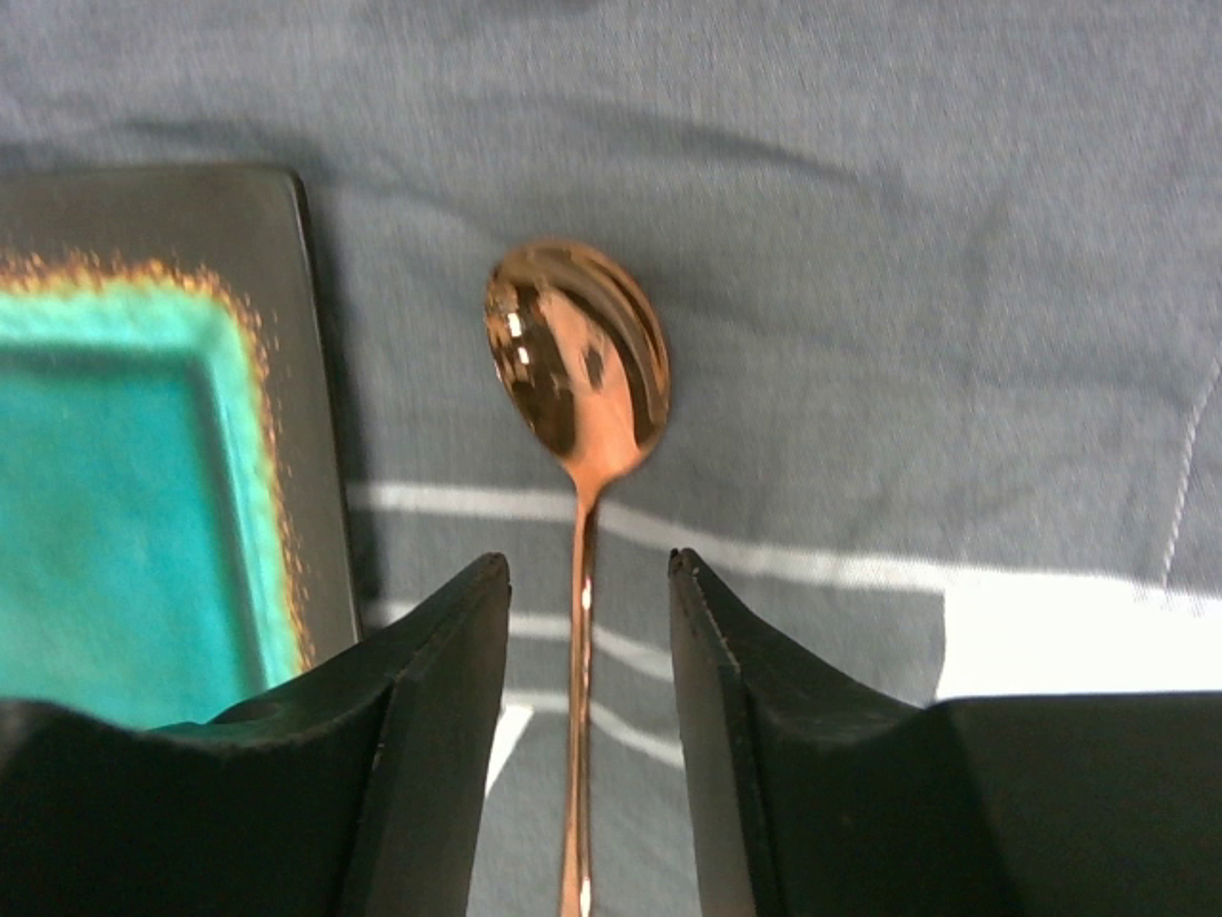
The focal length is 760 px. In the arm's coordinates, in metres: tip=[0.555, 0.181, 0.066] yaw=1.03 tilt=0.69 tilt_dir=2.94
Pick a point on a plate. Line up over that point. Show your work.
Plate: pixel (176, 581)
Spot straight below the gripper: (605, 541)
Gap right in the image ≈ -0.121 m
Gap up in the image ≈ -0.022 m
Image right, in the arm's axes = (cos(yaw), sin(yaw)) = (cos(1.03), sin(1.03)) = (0.515, 0.857)
Image up, in the arm's axes = (-sin(yaw), cos(yaw)) = (-0.857, 0.515)
Move = gap right × image right + gap up × image up = -0.121 × (0.515, 0.857) + (-0.022) × (-0.857, 0.515) = (-0.043, -0.115) m
Goal = tip + move = (0.555, 0.181) + (-0.043, -0.115) = (0.512, 0.066) m
Distance to move = √((-0.043)² + (-0.115)²) = 0.123 m
Lined up before the move (within 0.02 m)? 0.123 ≥ 0.02, so no
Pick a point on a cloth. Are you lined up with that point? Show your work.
Cloth: pixel (919, 230)
Spot straight below the gripper: (605, 541)
Gap right in the image ≈ 0.058 m
Gap up in the image ≈ 0.061 m
Image right, in the arm's axes = (cos(yaw), sin(yaw)) = (cos(1.03), sin(1.03)) = (0.515, 0.857)
Image up, in the arm's axes = (-sin(yaw), cos(yaw)) = (-0.857, 0.515)
Move = gap right × image right + gap up × image up = 0.058 × (0.515, 0.857) + 0.061 × (-0.857, 0.515) = (-0.022, 0.081) m
Goal = tip + move = (0.555, 0.181) + (-0.022, 0.081) = (0.533, 0.262) m
Distance to move = √((-0.022)² + 0.081²) = 0.084 m
Lined up (within 0.02 m)? 0.084 ≥ 0.02, so no
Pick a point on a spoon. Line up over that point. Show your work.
Spoon: pixel (575, 333)
Spot straight below the gripper: (605, 541)
Gap right in the image ≈ 0.000 m
Gap up in the image ≈ 0.044 m
Image right, in the arm's axes = (cos(yaw), sin(yaw)) = (cos(1.03), sin(1.03)) = (0.515, 0.857)
Image up, in the arm's axes = (-sin(yaw), cos(yaw)) = (-0.857, 0.515)
Move = gap right × image right + gap up × image up = 0.000 × (0.515, 0.857) + 0.044 × (-0.857, 0.515) = (-0.038, 0.023) m
Goal = tip + move = (0.555, 0.181) + (-0.038, 0.023) = (0.517, 0.204) m
Distance to move = √((-0.038)² + 0.023²) = 0.044 m
Lined up before the move (within 0.02 m)? 0.044 ≥ 0.02, so no
